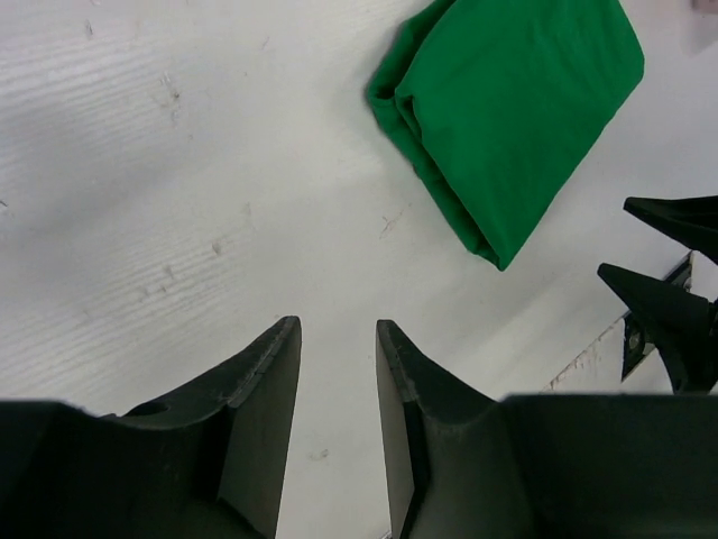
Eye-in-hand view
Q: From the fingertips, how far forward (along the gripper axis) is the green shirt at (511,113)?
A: 22.4 centimeters
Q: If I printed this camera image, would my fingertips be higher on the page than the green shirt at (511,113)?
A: no
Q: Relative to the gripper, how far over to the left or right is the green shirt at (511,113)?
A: 12.3 centimeters to the right
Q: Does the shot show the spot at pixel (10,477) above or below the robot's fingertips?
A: below
